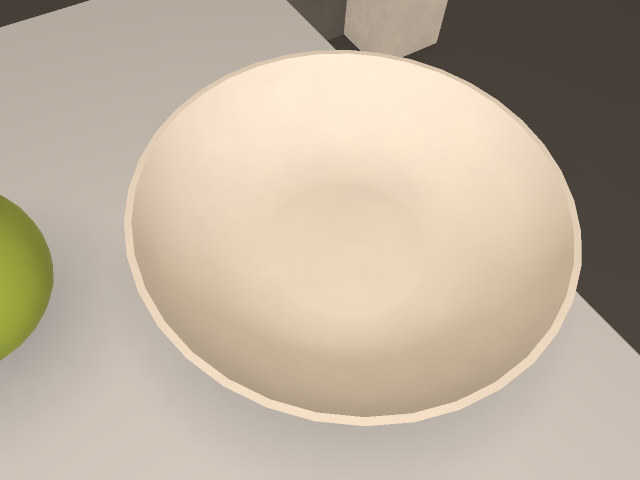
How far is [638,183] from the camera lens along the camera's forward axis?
4.830 ft

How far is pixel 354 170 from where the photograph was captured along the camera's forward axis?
0.956ft

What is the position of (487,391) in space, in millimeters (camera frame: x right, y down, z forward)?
(59, 54, 187)

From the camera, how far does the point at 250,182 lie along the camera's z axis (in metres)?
0.28

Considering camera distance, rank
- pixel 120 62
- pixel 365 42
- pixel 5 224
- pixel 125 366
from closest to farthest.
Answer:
pixel 5 224
pixel 125 366
pixel 120 62
pixel 365 42

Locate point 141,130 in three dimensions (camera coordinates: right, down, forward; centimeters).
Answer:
(-10.4, -6.4, 30.7)

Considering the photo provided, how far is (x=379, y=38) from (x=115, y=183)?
147.3cm

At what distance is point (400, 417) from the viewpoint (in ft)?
0.59

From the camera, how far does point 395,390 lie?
0.21 metres

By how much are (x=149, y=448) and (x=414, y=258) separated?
0.482 feet

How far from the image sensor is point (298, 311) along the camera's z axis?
24.5cm

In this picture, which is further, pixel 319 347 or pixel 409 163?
pixel 409 163

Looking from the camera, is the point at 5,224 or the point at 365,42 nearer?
the point at 5,224

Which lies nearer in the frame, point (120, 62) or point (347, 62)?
point (347, 62)

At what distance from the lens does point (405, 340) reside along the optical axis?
23.6 cm

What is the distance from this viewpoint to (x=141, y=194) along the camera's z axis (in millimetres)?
231

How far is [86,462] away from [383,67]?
23.4 cm

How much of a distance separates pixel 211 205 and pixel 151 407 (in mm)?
98

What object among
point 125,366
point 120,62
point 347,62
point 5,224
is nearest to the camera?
point 5,224

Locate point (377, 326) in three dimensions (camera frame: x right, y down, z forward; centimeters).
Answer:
(2.6, 4.0, 24.2)

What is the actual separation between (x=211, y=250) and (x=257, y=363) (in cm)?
6.5

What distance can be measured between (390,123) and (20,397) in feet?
0.73

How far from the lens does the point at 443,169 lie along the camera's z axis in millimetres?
284
